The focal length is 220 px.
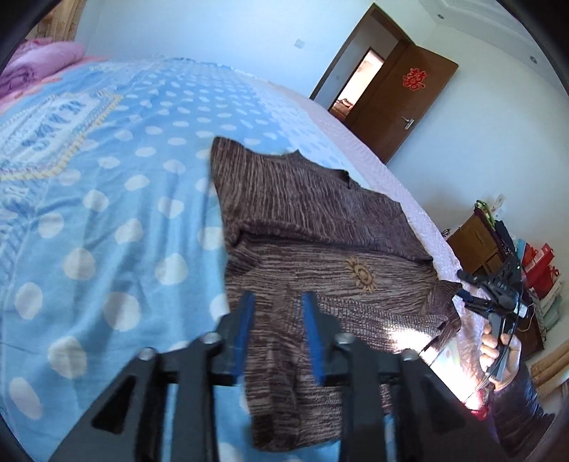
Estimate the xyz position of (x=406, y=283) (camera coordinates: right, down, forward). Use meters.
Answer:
(0.204, 0.063, 0.301)

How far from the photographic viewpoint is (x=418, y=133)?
183.2cm

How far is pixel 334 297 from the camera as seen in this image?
0.213 metres

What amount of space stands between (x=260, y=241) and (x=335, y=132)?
2.373 ft

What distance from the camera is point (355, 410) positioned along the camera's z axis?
4.3 cm

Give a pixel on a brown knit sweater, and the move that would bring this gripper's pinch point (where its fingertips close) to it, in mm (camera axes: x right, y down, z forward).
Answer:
[320,249], offset (49, -28, 119)

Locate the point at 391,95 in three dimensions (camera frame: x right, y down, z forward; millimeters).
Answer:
(1383, -1802, 1939)

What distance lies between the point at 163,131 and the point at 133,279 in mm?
261

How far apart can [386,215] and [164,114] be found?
0.478 meters

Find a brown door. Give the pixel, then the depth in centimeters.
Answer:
(402,103), 184.6 centimeters

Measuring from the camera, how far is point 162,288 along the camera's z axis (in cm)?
14.7

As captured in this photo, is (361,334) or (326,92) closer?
(361,334)

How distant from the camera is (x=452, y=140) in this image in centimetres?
150.1

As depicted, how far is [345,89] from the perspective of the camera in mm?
3447

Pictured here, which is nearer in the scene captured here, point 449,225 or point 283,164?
point 283,164

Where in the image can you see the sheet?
[107,213]

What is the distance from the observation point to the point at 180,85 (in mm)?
439

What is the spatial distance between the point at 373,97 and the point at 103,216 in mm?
3083

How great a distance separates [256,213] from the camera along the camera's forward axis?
0.234m

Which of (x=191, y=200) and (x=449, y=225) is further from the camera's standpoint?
(x=449, y=225)

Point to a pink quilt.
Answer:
(43, 64)
